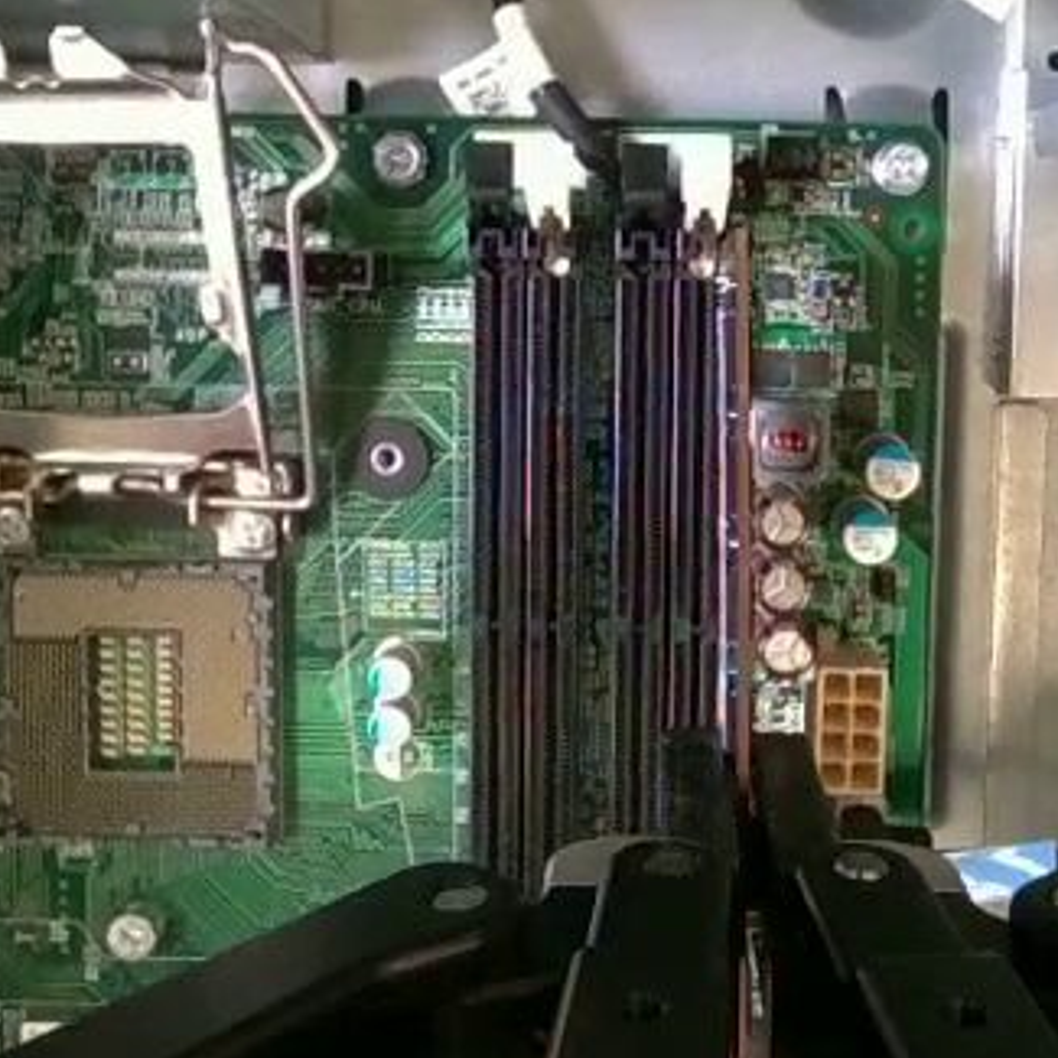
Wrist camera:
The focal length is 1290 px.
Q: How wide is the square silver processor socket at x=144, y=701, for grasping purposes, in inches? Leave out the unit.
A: 1.6
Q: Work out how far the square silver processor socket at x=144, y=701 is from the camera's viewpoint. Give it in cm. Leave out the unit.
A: 19.0
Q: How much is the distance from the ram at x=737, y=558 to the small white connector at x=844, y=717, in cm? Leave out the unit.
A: 2.7
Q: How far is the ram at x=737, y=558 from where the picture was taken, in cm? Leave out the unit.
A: 18.1
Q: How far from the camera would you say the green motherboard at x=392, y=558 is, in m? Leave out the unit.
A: 0.189
